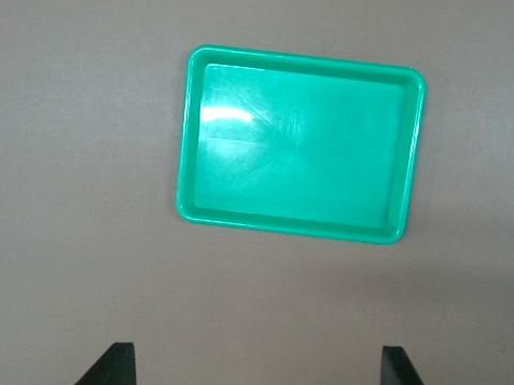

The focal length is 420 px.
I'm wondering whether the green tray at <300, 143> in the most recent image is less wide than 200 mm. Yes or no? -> No
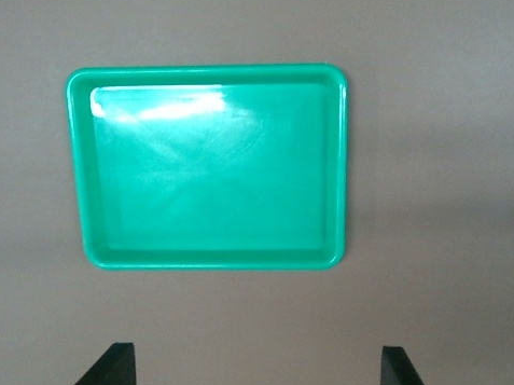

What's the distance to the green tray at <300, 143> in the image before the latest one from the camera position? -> Roughly 620 mm
